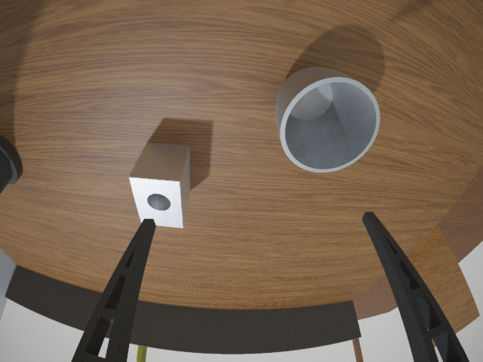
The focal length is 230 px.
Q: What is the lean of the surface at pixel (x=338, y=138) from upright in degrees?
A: About 8°
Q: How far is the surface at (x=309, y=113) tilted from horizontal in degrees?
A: About 0°
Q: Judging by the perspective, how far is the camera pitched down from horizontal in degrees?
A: About 49°
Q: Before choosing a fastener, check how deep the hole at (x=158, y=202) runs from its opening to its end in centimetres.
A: About 1.8 centimeters
